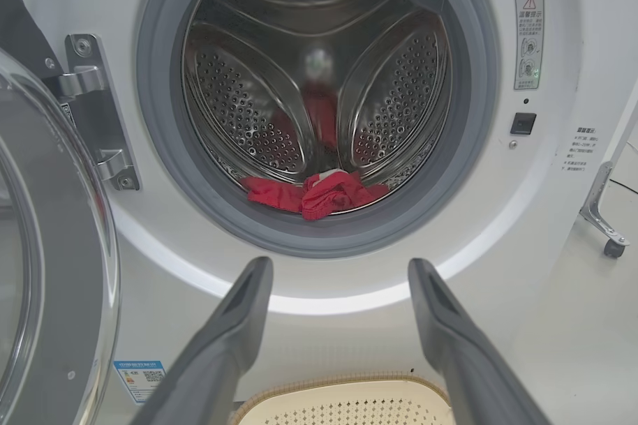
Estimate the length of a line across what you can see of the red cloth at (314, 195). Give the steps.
True size ≈ 16.3 cm
Opposite edges: (251, 201), (387, 189)
Size in the image = sqrt((387 - 251)^2 + (201 - 189)^2) = 137 px
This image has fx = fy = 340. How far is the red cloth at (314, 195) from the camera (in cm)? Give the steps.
Depth = focal length * true size / size in the image = 340 * 16.3 / 137 = 40.5 cm
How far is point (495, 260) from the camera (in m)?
0.39
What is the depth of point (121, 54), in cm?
26.8
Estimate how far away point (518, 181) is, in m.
0.35
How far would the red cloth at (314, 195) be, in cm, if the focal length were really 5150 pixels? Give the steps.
Depth = focal length * true size / size in the image = 5150 * 16.3 / 137 = 612.7 cm
